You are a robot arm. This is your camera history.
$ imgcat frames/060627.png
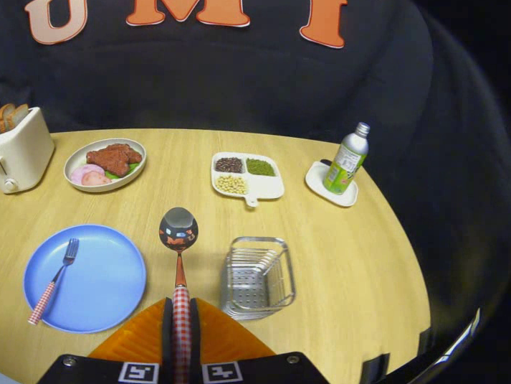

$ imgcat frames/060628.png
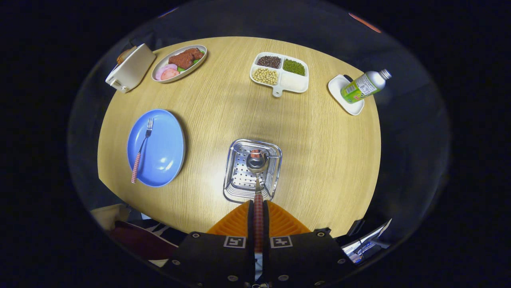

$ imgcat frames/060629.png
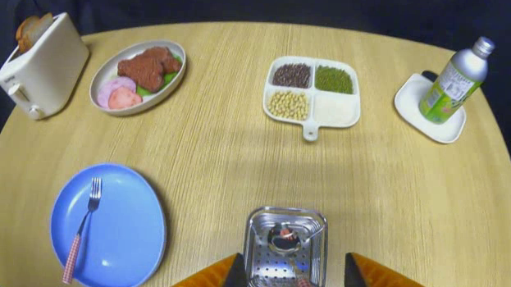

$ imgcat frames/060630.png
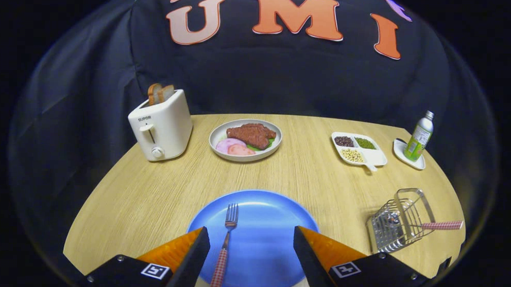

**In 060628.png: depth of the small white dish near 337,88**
29.6 cm

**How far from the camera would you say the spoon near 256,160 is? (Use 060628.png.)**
20.8 cm

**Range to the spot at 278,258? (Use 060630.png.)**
18.4 cm

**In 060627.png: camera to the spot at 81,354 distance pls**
16.8 cm

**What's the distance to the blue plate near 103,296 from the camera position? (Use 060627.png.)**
24.4 cm

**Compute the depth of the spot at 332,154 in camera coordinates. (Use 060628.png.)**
28.4 cm

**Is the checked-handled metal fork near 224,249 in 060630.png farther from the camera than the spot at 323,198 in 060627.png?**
no

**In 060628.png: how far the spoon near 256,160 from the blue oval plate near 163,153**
22.6 cm

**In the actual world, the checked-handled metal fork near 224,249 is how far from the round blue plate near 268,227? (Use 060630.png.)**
8.3 cm

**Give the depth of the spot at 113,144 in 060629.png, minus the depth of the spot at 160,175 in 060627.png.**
-7.8 cm

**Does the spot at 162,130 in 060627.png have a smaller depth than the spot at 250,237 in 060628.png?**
no

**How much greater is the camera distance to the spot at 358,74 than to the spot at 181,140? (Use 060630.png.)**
12.5 cm

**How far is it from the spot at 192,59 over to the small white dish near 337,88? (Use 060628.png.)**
44.2 cm

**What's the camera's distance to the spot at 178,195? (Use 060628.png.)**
25.1 cm

